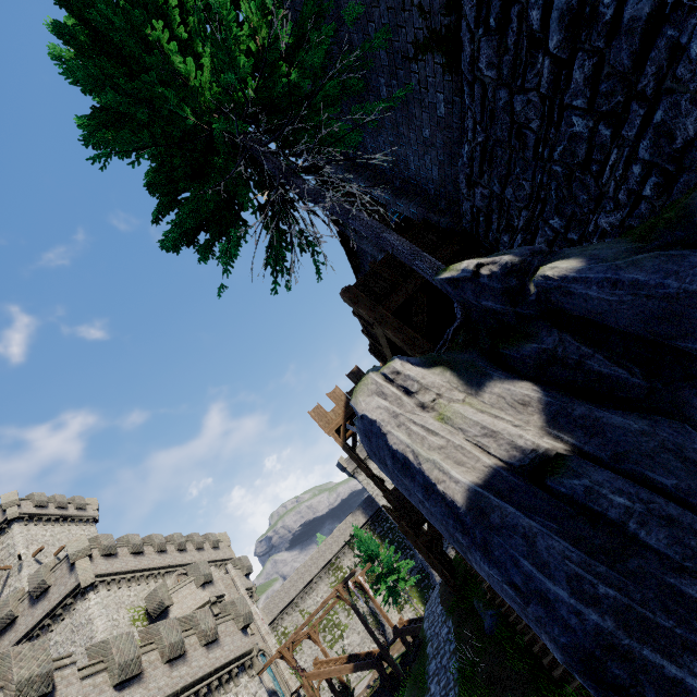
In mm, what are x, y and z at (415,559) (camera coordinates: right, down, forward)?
(9904, 31160, 51531)

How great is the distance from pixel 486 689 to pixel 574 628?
1218 centimetres

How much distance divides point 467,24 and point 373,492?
56.6m

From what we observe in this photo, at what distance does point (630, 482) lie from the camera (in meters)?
2.25

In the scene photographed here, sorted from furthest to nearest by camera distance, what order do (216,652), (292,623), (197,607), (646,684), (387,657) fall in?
(292,623) > (197,607) > (387,657) > (216,652) > (646,684)

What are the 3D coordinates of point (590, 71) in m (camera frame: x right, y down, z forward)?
(2.59, -2.96, 3.72)

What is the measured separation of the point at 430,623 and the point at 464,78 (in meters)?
21.9

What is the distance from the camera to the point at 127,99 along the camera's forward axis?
465 cm

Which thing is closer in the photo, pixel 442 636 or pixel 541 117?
pixel 541 117

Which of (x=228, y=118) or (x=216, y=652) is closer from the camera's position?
(x=228, y=118)

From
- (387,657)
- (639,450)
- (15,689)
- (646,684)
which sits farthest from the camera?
(387,657)

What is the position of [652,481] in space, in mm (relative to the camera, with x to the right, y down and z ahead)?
(1981, 868, 2268)

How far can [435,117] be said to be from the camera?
6719mm

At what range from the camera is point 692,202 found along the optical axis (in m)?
2.29

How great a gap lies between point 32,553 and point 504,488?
52602 mm

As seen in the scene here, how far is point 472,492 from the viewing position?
263cm

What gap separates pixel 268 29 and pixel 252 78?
1.25 metres

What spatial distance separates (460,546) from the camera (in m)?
2.82

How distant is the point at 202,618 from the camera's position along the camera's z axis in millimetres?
20875

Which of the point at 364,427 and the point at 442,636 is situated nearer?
the point at 364,427

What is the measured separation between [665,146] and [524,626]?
11.2 meters

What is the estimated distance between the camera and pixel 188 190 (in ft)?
22.2

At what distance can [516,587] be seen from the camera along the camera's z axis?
7.34 feet
